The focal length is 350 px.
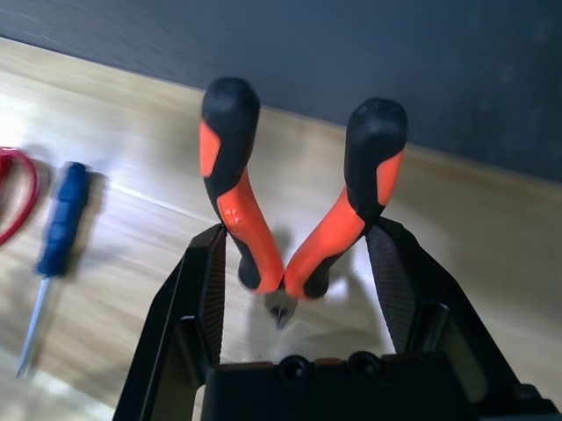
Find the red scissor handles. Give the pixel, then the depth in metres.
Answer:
[13, 189], 0.269 metres

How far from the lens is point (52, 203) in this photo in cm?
26.1

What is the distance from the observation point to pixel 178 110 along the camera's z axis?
27.0 centimetres

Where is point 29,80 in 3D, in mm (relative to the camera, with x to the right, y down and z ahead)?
(-216, -115, 301)

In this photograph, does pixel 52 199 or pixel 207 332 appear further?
pixel 52 199

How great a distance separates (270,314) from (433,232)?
0.382ft

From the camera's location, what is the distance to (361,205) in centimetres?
10.4

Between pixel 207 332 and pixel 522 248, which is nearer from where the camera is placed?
pixel 207 332

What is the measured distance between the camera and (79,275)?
0.797 ft

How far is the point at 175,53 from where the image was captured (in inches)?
9.01

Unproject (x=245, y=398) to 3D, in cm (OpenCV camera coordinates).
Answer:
(-0.5, 3.2, 5.9)

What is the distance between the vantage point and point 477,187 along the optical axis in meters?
0.226

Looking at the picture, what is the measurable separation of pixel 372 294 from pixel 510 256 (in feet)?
0.289

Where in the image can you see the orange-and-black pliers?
[230,167]

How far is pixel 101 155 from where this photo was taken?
26.7 cm

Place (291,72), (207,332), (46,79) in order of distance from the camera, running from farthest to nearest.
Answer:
1. (46,79)
2. (291,72)
3. (207,332)

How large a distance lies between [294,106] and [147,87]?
12.7 cm

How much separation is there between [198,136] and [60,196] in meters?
0.106

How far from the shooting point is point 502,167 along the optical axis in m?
0.218
